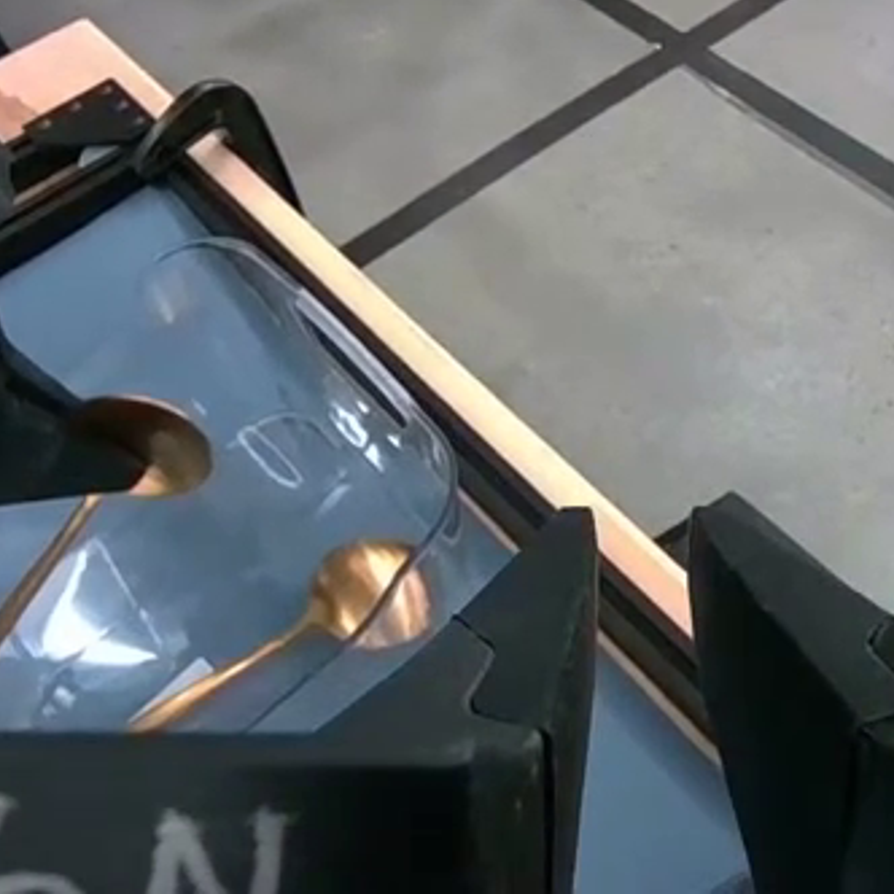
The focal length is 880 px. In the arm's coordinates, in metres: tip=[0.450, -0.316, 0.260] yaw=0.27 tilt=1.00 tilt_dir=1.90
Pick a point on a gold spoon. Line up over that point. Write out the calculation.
Gold spoon: at (356, 569)
Spot straight below the gripper: (667, 870)
Gap right in the image ≈ -0.122 m
Gap up in the image ≈ 0.108 m
Image right, in the arm's axes = (cos(yaw), sin(yaw)) = (cos(0.27), sin(0.27)) = (0.964, 0.267)
Image up, in the arm's axes = (-sin(yaw), cos(yaw)) = (-0.267, 0.964)
Move = gap right × image right + gap up × image up = -0.122 × (0.964, 0.267) + 0.108 × (-0.267, 0.964) = (-0.146, 0.072) m
New position = tip + move = (0.450, -0.316) + (-0.146, 0.072) = (0.304, -0.244) m
Distance to move = √((-0.146)² + 0.072²) = 0.163 m
Lined up before moving (within 0.02 m)? 0.163 ≥ 0.02, so no
